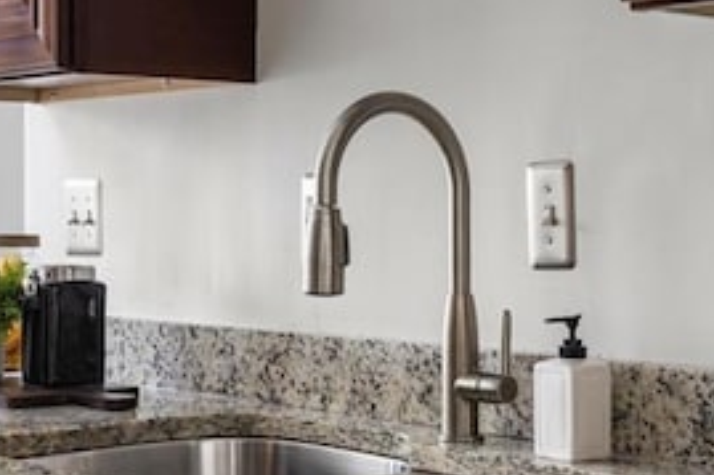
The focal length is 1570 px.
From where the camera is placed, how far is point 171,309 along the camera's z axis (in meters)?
2.62

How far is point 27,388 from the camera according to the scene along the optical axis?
7.85 ft

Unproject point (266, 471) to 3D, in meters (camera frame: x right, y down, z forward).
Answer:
(-0.13, 0.33, 2.21)

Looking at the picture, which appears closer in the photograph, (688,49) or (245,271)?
(688,49)

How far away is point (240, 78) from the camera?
2450 mm

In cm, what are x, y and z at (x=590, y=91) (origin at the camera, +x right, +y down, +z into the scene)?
(29, -18, 197)

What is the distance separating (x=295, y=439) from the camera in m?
2.19

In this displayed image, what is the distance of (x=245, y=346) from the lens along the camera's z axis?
244cm

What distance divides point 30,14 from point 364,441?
0.80 meters

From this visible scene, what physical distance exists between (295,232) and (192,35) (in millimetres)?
339

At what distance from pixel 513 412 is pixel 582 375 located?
21 centimetres

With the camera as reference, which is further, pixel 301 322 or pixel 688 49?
pixel 301 322

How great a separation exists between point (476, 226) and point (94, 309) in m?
0.67

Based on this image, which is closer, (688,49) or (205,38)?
(688,49)

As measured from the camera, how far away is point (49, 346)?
2.42 meters

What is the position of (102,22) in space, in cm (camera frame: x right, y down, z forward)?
(-37, -31, 227)

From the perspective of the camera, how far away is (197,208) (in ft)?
8.45

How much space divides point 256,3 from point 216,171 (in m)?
0.28

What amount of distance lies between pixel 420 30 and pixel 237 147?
44cm

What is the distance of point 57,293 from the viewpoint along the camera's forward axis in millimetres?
2424

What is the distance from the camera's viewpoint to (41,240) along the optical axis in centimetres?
283
